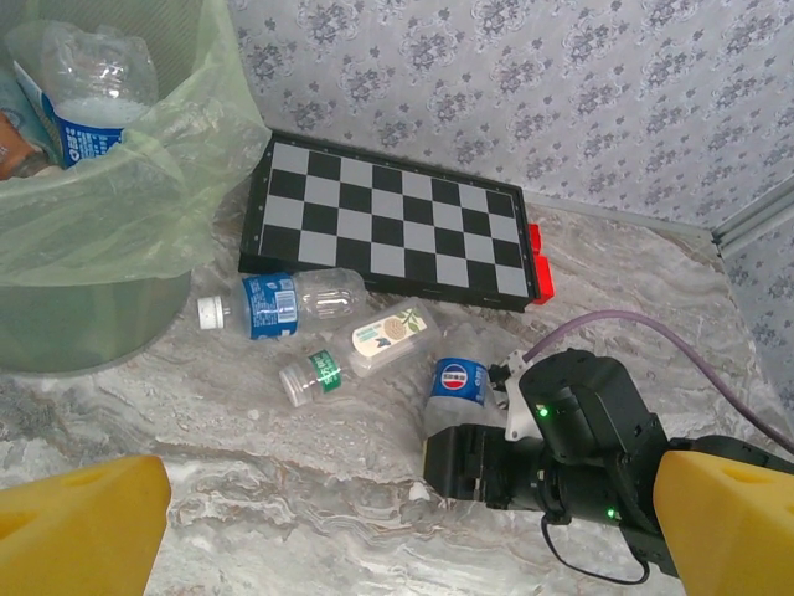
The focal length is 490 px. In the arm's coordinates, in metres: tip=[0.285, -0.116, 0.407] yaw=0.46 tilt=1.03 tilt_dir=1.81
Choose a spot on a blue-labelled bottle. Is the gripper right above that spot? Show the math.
Blue-labelled bottle: at (279, 304)
Spot straight below the gripper: (251, 568)
Offset right in the picture ≈ -0.014 m, after correcting for the viewing angle (in raw pixels, the point is right of the landing spot)
Offset up in the picture ≈ 0.218 m
Picture right, in the arm's axes = (cos(yaw), sin(yaw)) = (cos(0.46), sin(0.46)) = (0.896, 0.444)
Picture up, in the arm's axes = (-sin(yaw), cos(yaw)) = (-0.444, 0.896)
Move = offset right × picture right + offset up × picture up = -0.014 × (0.896, 0.444) + 0.218 × (-0.444, 0.896) = (-0.109, 0.189) m
New position = tip + move = (0.285, -0.116) + (-0.109, 0.189) = (0.176, 0.073) m
Length of the move = √((-0.109)² + 0.189²) = 0.218 m
Lined up (within 0.02 m)? 0.218 ≥ 0.02, so no
